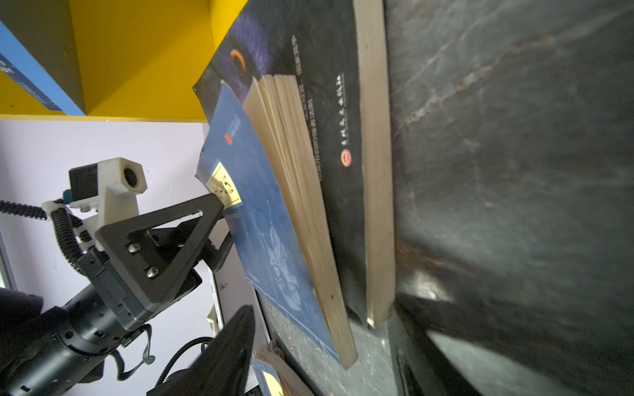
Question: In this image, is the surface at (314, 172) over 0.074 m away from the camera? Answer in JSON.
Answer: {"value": true}

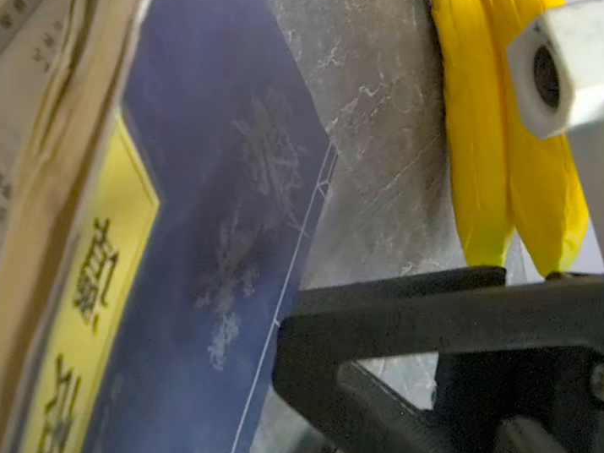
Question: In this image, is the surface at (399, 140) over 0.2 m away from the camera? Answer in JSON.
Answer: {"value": true}

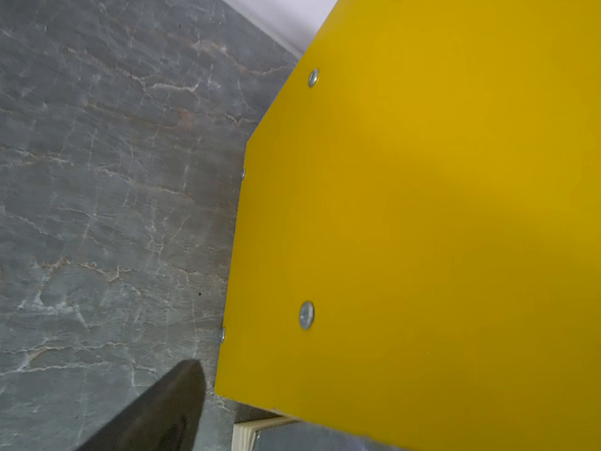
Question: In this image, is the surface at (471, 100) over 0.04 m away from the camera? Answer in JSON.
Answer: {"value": true}

